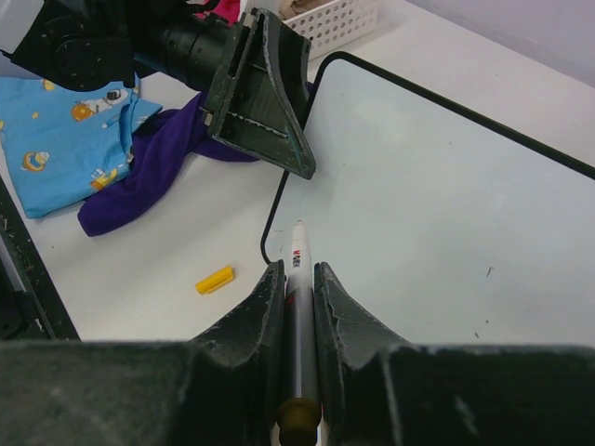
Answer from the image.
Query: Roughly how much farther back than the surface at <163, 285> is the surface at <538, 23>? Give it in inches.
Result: 5.6 inches.
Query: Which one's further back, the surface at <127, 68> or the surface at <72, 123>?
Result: The surface at <72, 123>.
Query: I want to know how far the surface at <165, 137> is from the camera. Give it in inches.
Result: 20.1 inches.
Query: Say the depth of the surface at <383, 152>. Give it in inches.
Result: 11.7 inches.
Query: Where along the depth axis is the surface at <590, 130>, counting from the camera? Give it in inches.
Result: 19.7 inches.
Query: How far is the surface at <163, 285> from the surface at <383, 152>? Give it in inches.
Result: 10.5 inches.
